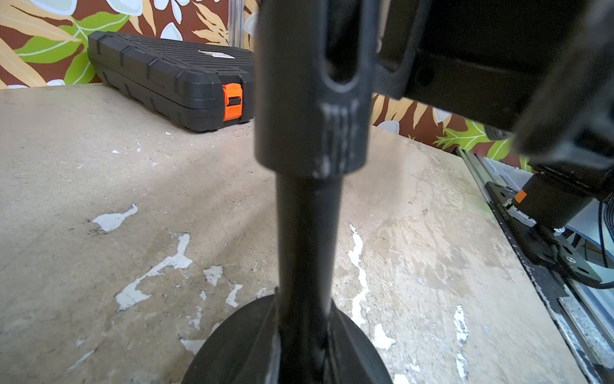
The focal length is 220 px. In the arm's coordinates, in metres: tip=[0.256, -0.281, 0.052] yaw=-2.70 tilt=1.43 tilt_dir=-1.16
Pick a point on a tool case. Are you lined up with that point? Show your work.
Tool case: pixel (190, 80)
Spot straight below the gripper: (286, 363)
Gap right in the picture: about -0.155 m
Gap up in the picture: about 0.256 m
Picture right, in the arm's axes = (cos(yaw), sin(yaw)) = (cos(-2.70), sin(-2.70)) = (-0.904, -0.427)
Picture up, in the arm's axes = (-sin(yaw), cos(yaw)) = (0.427, -0.904)
Move = gap right * picture right + gap up * picture up = -0.155 * (-0.904, -0.427) + 0.256 * (0.427, -0.904) = (0.249, -0.165) m
Target = tip + move = (0.256, -0.281) + (0.249, -0.165) = (0.505, -0.446) m
Length of the move = sqrt(0.249^2 + (-0.165)^2) = 0.299 m
Lined up (within 0.02 m)? 0.299 >= 0.02, so no
